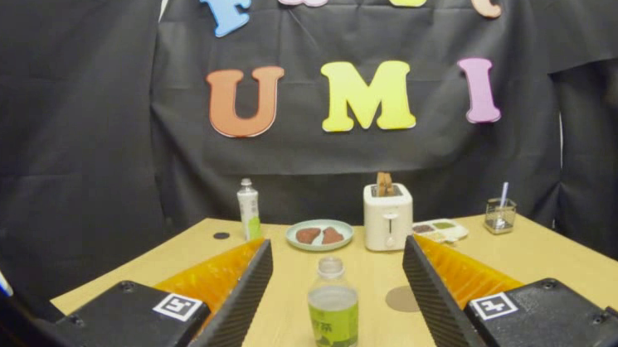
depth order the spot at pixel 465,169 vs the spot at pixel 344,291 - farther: The spot at pixel 465,169.
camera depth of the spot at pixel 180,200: 39.3 inches.
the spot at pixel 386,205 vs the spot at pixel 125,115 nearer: The spot at pixel 386,205.
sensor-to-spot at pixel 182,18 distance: 35.6 inches.
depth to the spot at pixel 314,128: 37.3 inches.
